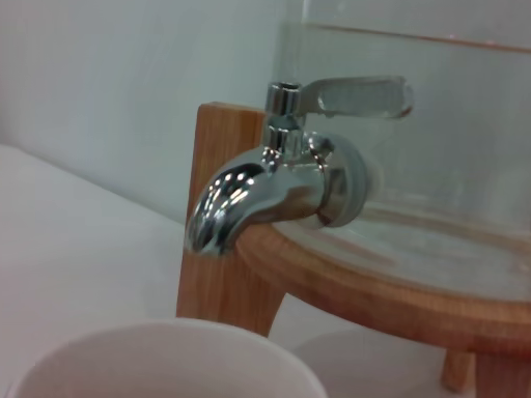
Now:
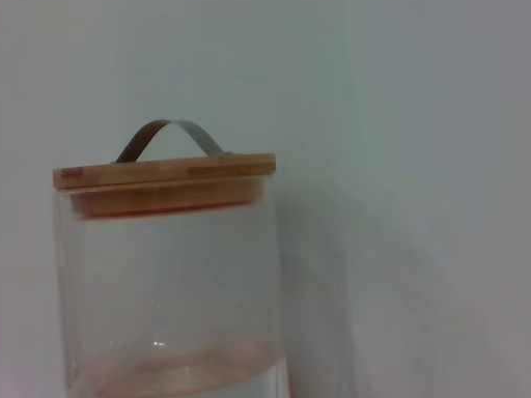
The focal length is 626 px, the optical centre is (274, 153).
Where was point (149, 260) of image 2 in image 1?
out of view
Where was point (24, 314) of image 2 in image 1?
[110, 31]
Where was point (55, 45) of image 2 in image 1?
out of view
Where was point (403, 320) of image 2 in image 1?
out of view
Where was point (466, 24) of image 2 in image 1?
out of view
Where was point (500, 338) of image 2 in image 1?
out of view
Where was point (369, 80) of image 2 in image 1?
out of view
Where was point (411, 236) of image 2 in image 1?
out of view
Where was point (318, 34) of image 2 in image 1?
out of view
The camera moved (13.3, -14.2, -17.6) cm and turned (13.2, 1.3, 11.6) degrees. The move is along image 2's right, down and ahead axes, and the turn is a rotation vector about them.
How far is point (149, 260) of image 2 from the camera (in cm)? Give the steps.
Same point in image 1: out of view, so can't triangulate
Depth by eye ≈ 38.3 cm
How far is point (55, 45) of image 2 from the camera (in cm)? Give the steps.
Same point in image 1: out of view, so can't triangulate
Depth by eye ≈ 71.3 cm
